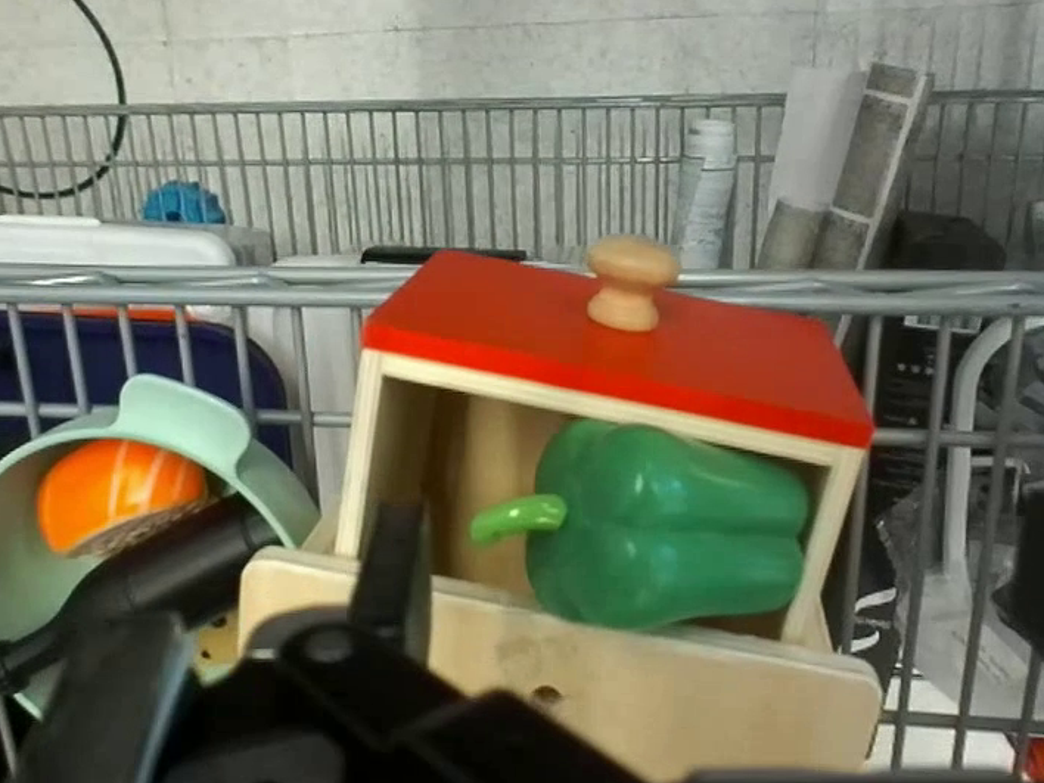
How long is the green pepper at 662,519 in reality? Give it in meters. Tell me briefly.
The physical length of the green pepper at 662,519 comes to roughly 0.066 m.

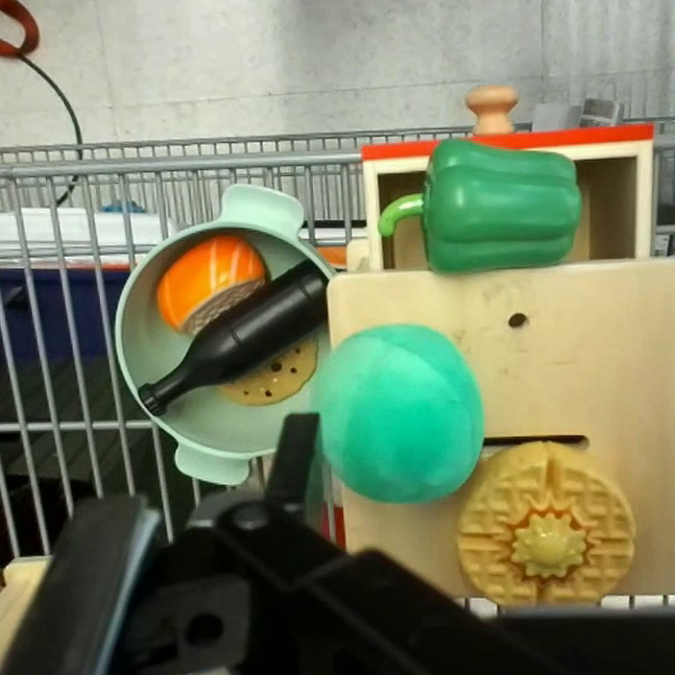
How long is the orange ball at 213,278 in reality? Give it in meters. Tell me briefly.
The physical length of the orange ball at 213,278 comes to roughly 0.056 m.

